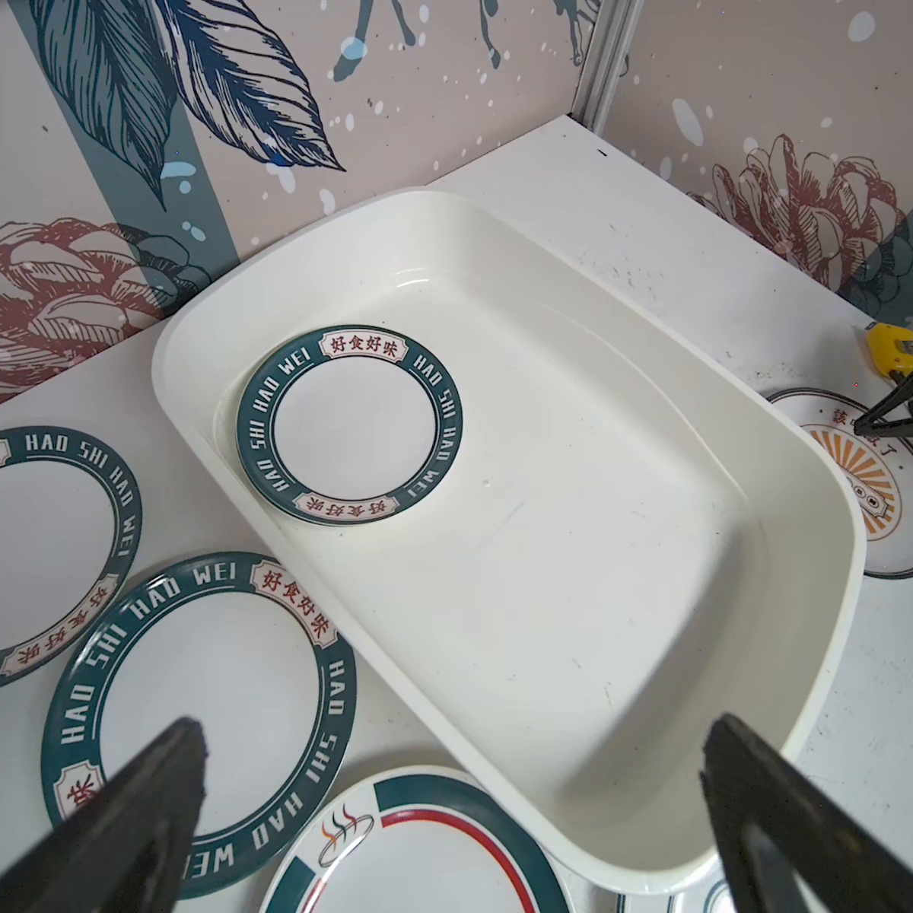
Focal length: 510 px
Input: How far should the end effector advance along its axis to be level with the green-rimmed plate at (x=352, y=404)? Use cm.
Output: 34.4 cm ahead.
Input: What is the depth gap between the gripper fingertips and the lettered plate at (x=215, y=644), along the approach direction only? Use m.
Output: Around 0.188 m to go.
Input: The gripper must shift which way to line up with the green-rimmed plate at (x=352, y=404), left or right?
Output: The green-rimmed plate at (x=352, y=404)? left.
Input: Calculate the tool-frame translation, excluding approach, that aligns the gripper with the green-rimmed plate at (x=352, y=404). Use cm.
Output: Move the gripper 8.5 cm to the left and 8.0 cm down.
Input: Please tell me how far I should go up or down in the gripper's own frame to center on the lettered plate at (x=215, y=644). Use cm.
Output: The gripper's vertical error to the lettered plate at (x=215, y=644), expressed in its own frame, is 17.8 cm down.
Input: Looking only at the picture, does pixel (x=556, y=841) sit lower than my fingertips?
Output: Yes.
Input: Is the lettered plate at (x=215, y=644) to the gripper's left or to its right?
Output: Left, I think.
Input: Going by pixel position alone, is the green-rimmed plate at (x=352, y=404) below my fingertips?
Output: No.
